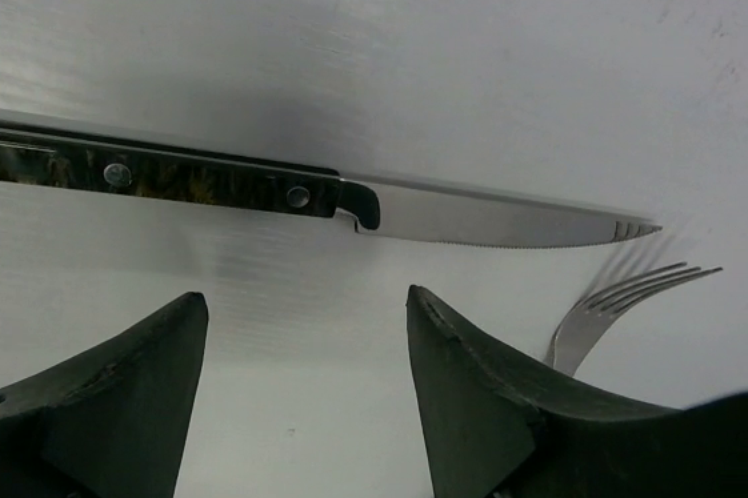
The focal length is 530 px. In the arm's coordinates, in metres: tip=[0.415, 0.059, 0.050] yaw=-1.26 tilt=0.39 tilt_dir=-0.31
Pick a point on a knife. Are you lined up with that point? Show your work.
Knife: pixel (228, 183)
Where the gripper would land: (293, 262)
Offset right in the image ≈ -0.017 m
Offset up in the image ≈ 0.032 m
Image right, in the arm's axes = (cos(yaw), sin(yaw)) = (cos(-1.26), sin(-1.26)) = (0.306, -0.952)
Image up, in the arm's axes = (-sin(yaw), cos(yaw)) = (0.952, 0.306)
Move = offset right × image right + offset up × image up = -0.017 × (0.306, -0.952) + 0.032 × (0.952, 0.306) = (0.025, 0.026) m
New position = tip + move = (0.415, 0.059) + (0.025, 0.026) = (0.440, 0.085) m
Length of the move = √(0.025² + 0.026²) = 0.036 m
Lined up (within 0.02 m)? 0.036 ≥ 0.02, so no
